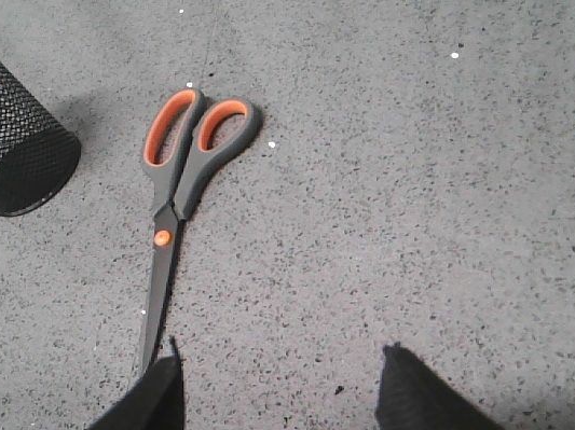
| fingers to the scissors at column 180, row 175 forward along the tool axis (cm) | 23 |
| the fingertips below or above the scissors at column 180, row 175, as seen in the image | below |
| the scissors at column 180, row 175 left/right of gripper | left |
